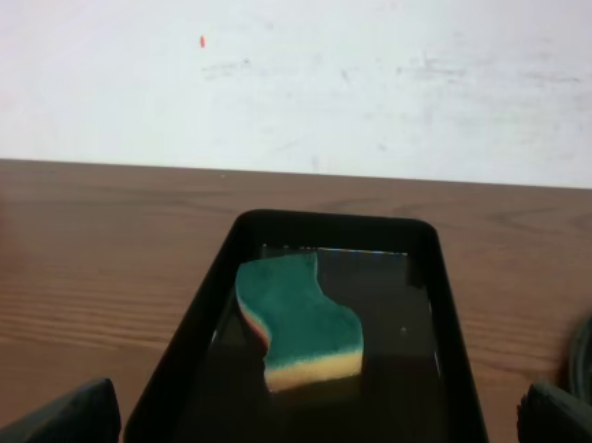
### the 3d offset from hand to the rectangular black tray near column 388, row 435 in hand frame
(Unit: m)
Go 0.042 m right, 0.151 m down and 0.122 m forward.

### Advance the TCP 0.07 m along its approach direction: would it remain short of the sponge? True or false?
True

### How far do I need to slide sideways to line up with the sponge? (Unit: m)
Estimate: 0.008 m left.

